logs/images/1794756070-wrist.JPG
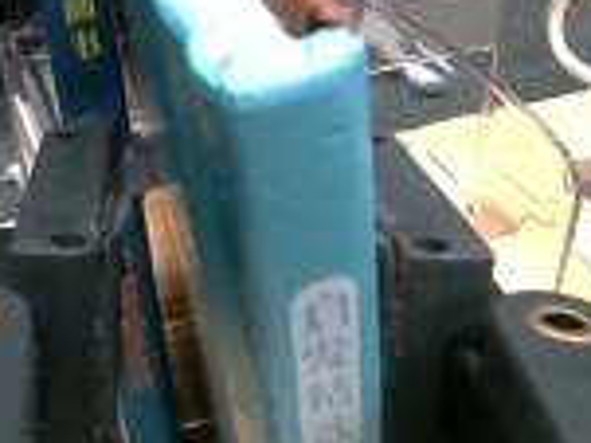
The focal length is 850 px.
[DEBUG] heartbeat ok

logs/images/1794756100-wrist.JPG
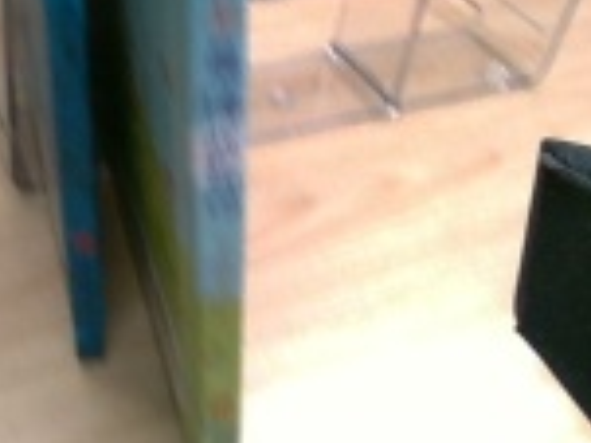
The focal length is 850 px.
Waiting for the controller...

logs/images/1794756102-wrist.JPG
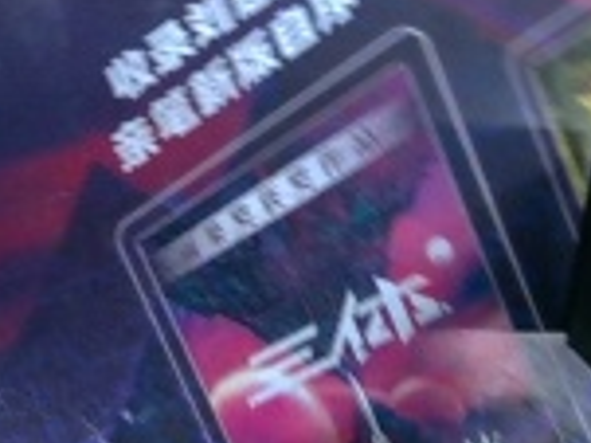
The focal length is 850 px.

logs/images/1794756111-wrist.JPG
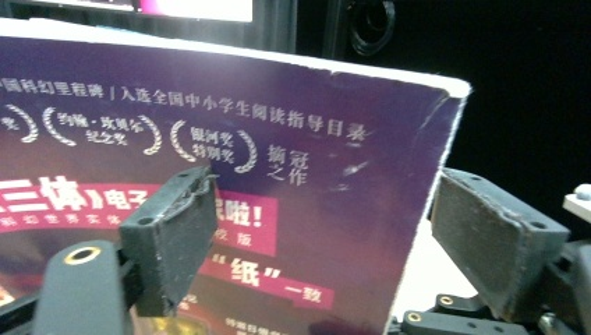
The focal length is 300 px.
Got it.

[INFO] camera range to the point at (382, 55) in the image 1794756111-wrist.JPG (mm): 1408
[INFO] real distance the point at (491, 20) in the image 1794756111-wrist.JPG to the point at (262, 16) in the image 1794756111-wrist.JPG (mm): 1644
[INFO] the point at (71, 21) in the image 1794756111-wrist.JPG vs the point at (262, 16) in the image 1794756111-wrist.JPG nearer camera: point at (71, 21) in the image 1794756111-wrist.JPG
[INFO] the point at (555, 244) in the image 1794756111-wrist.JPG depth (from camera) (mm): 63
